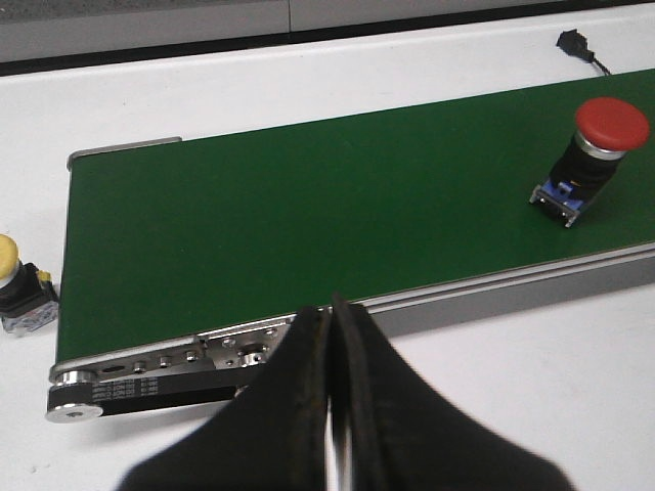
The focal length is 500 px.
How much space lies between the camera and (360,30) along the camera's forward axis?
1.795 ft

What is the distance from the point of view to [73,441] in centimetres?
31.7

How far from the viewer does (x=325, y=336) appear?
0.321 feet

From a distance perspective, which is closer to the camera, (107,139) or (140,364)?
(140,364)

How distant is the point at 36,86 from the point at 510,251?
463 mm

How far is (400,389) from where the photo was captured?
73mm

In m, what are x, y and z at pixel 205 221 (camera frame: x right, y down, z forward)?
(-0.080, -0.001, 0.327)

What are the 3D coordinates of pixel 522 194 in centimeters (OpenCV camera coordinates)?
(13.1, -1.9, 33.9)

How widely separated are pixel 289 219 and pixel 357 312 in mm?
230

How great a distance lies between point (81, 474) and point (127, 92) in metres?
0.338

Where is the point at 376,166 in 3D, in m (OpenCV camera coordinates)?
(0.034, -0.040, 0.353)

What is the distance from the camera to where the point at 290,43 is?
1.770 feet

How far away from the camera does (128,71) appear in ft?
1.667

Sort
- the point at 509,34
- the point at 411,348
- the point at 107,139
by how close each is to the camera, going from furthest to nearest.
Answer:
the point at 509,34 > the point at 107,139 > the point at 411,348

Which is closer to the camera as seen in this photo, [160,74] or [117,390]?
[117,390]

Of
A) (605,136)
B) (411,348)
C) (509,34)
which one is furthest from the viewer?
(509,34)

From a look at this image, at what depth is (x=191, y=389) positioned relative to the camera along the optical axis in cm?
28.3

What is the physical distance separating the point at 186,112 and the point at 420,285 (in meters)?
0.296

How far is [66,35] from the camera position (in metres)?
0.490

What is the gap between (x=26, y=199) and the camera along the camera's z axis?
16.53 inches

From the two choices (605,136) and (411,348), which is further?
(411,348)

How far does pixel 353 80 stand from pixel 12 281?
13.55 inches

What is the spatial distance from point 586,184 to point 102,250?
296 mm
